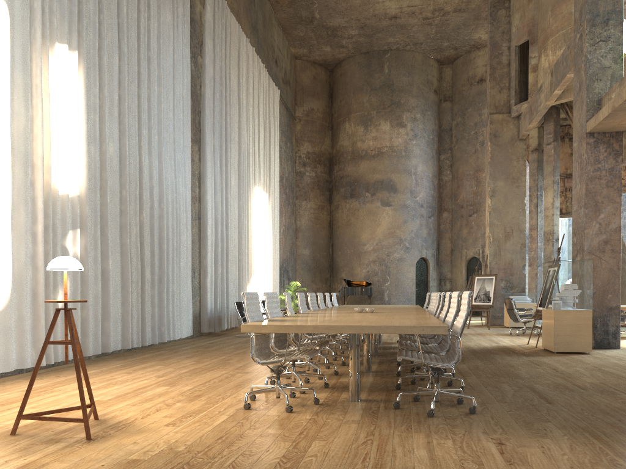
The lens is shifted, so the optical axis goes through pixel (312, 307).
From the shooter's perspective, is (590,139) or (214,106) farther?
(214,106)

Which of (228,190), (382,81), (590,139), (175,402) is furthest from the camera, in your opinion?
(382,81)

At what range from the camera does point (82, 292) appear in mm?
7872

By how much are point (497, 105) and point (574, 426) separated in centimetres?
1480

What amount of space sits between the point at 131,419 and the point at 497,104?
51.9 ft

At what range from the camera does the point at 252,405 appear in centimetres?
484

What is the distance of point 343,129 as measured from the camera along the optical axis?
24.3 m

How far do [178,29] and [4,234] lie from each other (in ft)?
22.7

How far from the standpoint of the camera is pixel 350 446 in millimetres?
3531

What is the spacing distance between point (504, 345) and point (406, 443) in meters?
7.42

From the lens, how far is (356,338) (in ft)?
16.3

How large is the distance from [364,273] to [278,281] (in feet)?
16.7

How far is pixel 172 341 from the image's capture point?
445 inches

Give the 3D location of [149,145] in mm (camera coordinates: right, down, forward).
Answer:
(-3024, -2988, 9934)

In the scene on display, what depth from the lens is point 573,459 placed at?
127 inches

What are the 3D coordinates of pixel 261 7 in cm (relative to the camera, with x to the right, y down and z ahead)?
(-176, -1026, 1835)

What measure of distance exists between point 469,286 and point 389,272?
6.89m

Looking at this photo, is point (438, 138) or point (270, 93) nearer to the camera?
point (270, 93)

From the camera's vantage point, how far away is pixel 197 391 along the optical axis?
18.2ft

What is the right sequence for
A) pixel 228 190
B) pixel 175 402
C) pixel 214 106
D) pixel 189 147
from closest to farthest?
pixel 175 402, pixel 189 147, pixel 214 106, pixel 228 190

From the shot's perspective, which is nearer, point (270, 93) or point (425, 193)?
point (270, 93)

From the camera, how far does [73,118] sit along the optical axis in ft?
24.9

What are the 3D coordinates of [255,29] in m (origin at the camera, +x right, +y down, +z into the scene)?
(-1.88, -9.13, 17.66)
